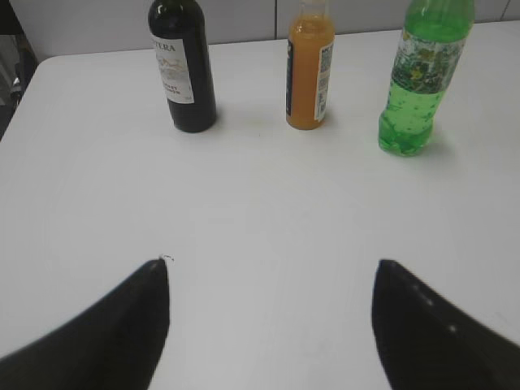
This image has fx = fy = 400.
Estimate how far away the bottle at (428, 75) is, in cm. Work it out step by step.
True size ≈ 5.4 cm
Endpoints: (393, 66), (449, 81)
Size in pixels = √((449 - 393)² + (81 - 66)²) = 58 px
Distance from the camera = focal length × true size / size in pixels = 400 × 5.4 / 58 = 37.2 cm
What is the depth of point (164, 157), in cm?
48.5
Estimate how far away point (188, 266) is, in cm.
38.1
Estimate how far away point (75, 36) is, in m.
0.626
